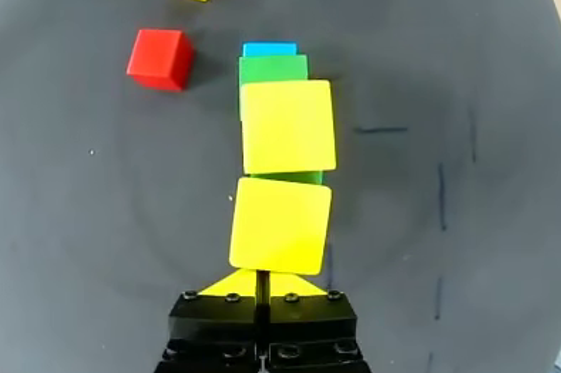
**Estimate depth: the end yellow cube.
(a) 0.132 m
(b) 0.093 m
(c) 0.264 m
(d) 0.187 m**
(b) 0.093 m

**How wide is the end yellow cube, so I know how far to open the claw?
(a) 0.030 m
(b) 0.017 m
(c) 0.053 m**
(a) 0.030 m

